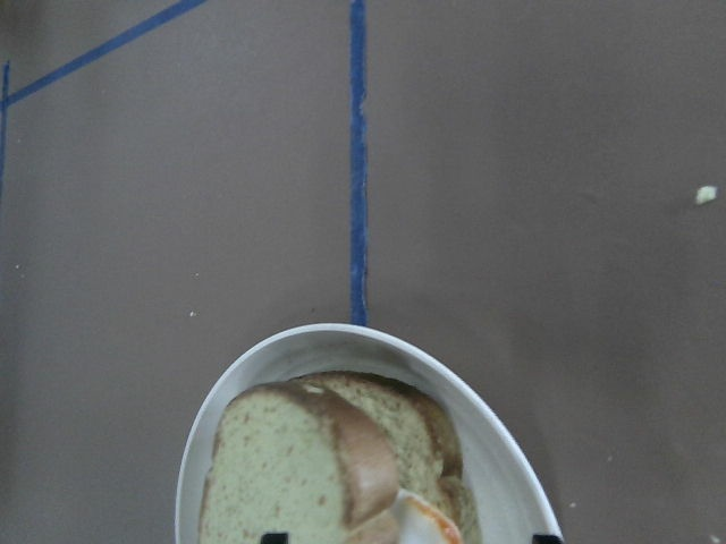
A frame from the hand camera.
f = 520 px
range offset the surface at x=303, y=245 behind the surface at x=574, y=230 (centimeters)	7.6
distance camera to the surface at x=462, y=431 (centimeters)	21.6
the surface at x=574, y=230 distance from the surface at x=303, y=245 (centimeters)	13.8
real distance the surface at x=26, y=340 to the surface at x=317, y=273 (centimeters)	31.5
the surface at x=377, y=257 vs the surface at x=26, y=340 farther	surface at x=26, y=340
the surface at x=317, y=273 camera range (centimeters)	27.5
